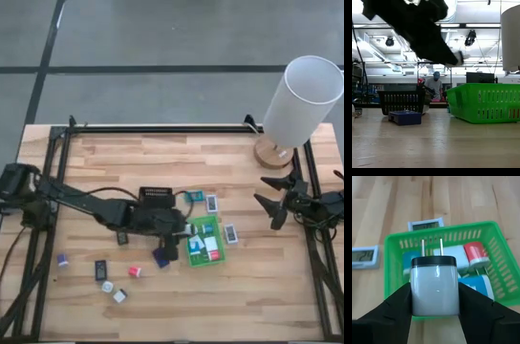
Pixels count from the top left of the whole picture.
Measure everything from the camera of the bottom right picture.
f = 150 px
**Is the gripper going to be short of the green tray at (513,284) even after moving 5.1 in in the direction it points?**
no

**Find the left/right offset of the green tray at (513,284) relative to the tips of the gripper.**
9.2 cm to the right

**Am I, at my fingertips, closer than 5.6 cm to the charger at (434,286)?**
yes

